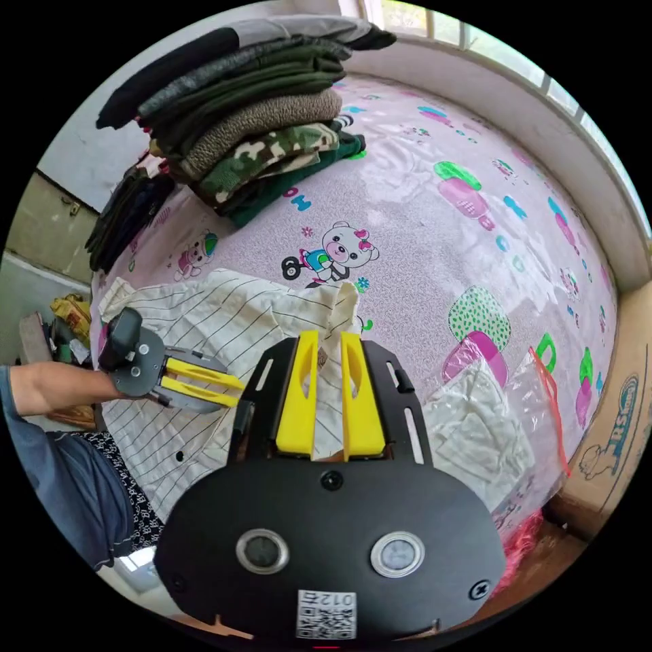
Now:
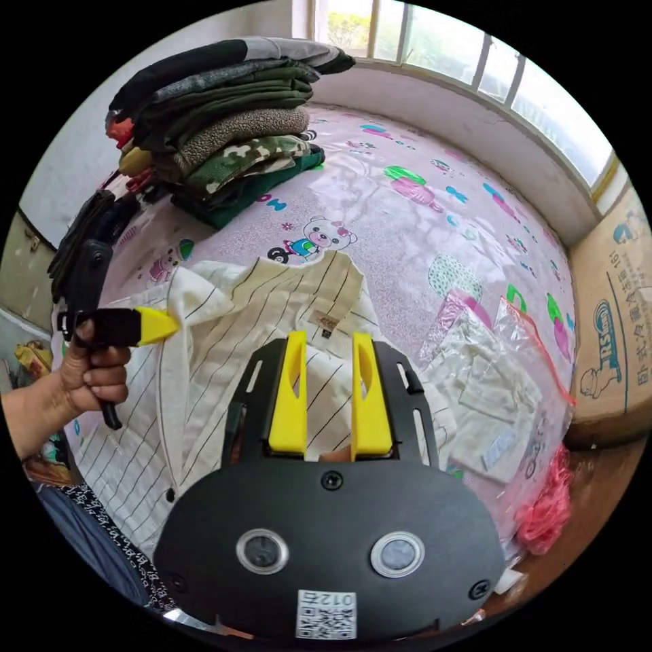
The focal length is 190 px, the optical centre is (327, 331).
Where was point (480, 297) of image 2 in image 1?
[505, 345]
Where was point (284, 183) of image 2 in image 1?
[315, 175]
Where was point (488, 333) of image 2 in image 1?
[496, 390]
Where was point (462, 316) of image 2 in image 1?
[471, 368]
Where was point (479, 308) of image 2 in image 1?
[499, 358]
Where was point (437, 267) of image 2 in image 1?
[465, 302]
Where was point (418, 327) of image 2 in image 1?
[418, 370]
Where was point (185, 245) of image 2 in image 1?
[210, 240]
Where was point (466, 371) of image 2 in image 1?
[454, 425]
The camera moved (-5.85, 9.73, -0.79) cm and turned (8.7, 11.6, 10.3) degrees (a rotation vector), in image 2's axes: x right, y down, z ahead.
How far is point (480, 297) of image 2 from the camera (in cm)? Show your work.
In image 1: (505, 345)
Lens distortion: too large to triangulate
Depth ≈ 35.5 cm
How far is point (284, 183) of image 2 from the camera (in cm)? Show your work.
In image 1: (315, 175)
Lens distortion: too large to triangulate
Depth ≈ 43.2 cm
